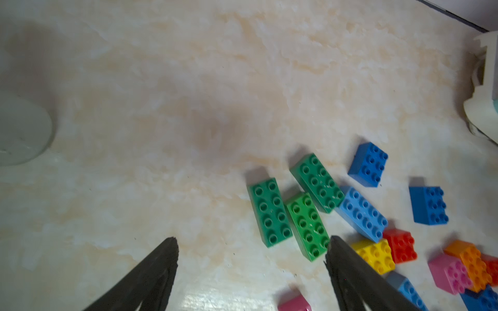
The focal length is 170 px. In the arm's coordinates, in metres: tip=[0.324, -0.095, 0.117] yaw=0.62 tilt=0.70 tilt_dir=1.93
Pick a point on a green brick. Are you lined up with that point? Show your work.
Green brick: at (275, 231)
Where the gripper would land, going straight down: (230, 216)
Error right in the picture ≈ 0.047 m
Error up in the picture ≈ -0.012 m
Picture right, in the arm's axes = (cos(yaw), sin(yaw)) = (cos(0.62), sin(0.62)) = (0.814, 0.581)
Picture up, in the arm's axes = (-sin(yaw), cos(yaw)) = (-0.581, 0.814)
Move = error right · picture right + error up · picture up = 0.047 · (0.814, 0.581) + (-0.012) · (-0.581, 0.814) = (0.045, 0.018) m
New position = tip + move = (0.324, -0.095) + (0.045, 0.018) = (0.369, -0.077) m
Distance to move = √(0.045² + 0.018²) = 0.048 m
Lined up (within 0.02 m)? 0.048 ≥ 0.02, so no
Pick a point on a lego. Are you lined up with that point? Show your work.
Lego: at (357, 211)
Where the gripper would land, going straight down: (230, 216)
Error right in the picture ≈ 0.148 m
Error up in the picture ≈ 0.005 m
Picture right, in the arm's axes = (cos(yaw), sin(yaw)) = (cos(0.62), sin(0.62)) = (0.814, 0.581)
Picture up, in the arm's axes = (-sin(yaw), cos(yaw)) = (-0.581, 0.814)
Move = error right · picture right + error up · picture up = 0.148 · (0.814, 0.581) + 0.005 · (-0.581, 0.814) = (0.118, 0.090) m
New position = tip + move = (0.324, -0.095) + (0.118, 0.090) = (0.442, -0.005) m
Distance to move = √(0.118² + 0.090²) = 0.148 m
Lined up (within 0.02 m)? 0.148 ≥ 0.02, so no
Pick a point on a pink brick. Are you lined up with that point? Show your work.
Pink brick: at (448, 270)
Where the gripper would land, going straight down: (230, 216)
Error right in the picture ≈ 0.282 m
Error up in the picture ≈ -0.069 m
Picture right, in the arm's axes = (cos(yaw), sin(yaw)) = (cos(0.62), sin(0.62)) = (0.814, 0.581)
Picture up, in the arm's axes = (-sin(yaw), cos(yaw)) = (-0.581, 0.814)
Move = error right · picture right + error up · picture up = 0.282 · (0.814, 0.581) + (-0.069) · (-0.581, 0.814) = (0.270, 0.108) m
New position = tip + move = (0.324, -0.095) + (0.270, 0.108) = (0.594, 0.013) m
Distance to move = √(0.270² + 0.108²) = 0.291 m
Lined up (within 0.02 m)? 0.291 ≥ 0.02, so no
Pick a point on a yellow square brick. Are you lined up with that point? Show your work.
Yellow square brick: at (374, 252)
Where the gripper would land, going straight down: (230, 216)
Error right in the picture ≈ 0.165 m
Error up in the picture ≈ -0.038 m
Picture right, in the arm's axes = (cos(yaw), sin(yaw)) = (cos(0.62), sin(0.62)) = (0.814, 0.581)
Picture up, in the arm's axes = (-sin(yaw), cos(yaw)) = (-0.581, 0.814)
Move = error right · picture right + error up · picture up = 0.165 · (0.814, 0.581) + (-0.038) · (-0.581, 0.814) = (0.156, 0.065) m
New position = tip + move = (0.324, -0.095) + (0.156, 0.065) = (0.480, -0.030) m
Distance to move = √(0.156² + 0.065²) = 0.169 m
Lined up (within 0.02 m)? 0.169 ≥ 0.02, so no
